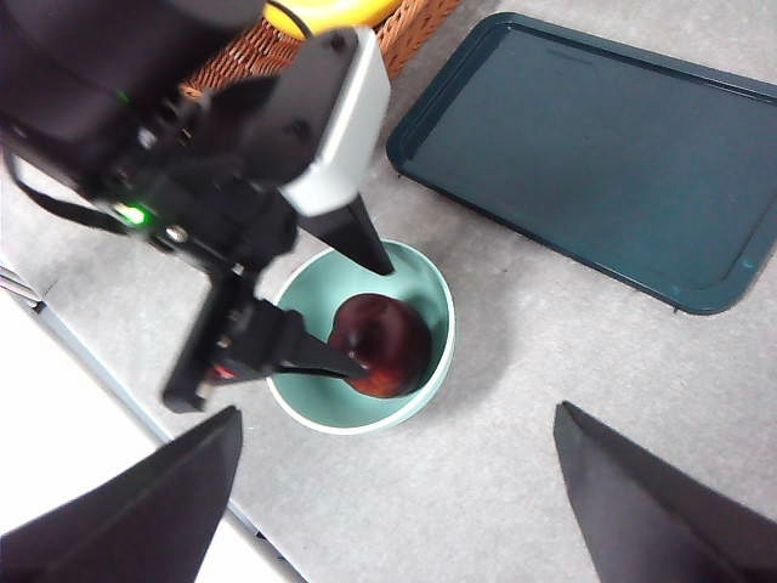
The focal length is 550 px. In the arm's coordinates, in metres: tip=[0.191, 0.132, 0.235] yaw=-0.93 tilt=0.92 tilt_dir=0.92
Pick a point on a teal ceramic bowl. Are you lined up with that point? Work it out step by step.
Teal ceramic bowl: at (319, 401)
Where the gripper would land if it went straight down: (528, 521)
Error right in the image ≈ -0.115 m
Error up in the image ≈ 0.067 m
Image right, in the arm's axes = (cos(yaw), sin(yaw)) = (cos(-0.93), sin(-0.93)) = (0.598, -0.802)
Image up, in the arm's axes = (-sin(yaw), cos(yaw)) = (0.802, 0.598)
Move = error right · image right + error up · image up = -0.115 · (0.598, -0.802) + 0.067 · (0.802, 0.598) = (-0.015, 0.132) m
Goal = tip + move = (0.191, 0.132) + (-0.015, 0.132) = (0.176, 0.264) m
Length of the move = √((-0.015)² + 0.132²) = 0.133 m
Lined up (within 0.02 m)? 0.133 ≥ 0.02, so no
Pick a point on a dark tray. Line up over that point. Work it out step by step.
Dark tray: at (627, 157)
Where the gripper would land if it went straight down: (528, 521)
Error right in the image ≈ 0.090 m
Error up in the image ≈ 0.222 m
Image right, in the arm's axes = (cos(yaw), sin(yaw)) = (cos(-0.93), sin(-0.93)) = (0.598, -0.802)
Image up, in the arm's axes = (-sin(yaw), cos(yaw)) = (0.802, 0.598)
Move = error right · image right + error up · image up = 0.090 · (0.598, -0.802) + 0.222 · (0.802, 0.598) = (0.232, 0.061) m
Goal = tip + move = (0.191, 0.132) + (0.232, 0.061) = (0.423, 0.193) m
Length of the move = √(0.232² + 0.061²) = 0.240 m
Lined up before the move (within 0.02 m)? 0.240 ≥ 0.02, so no
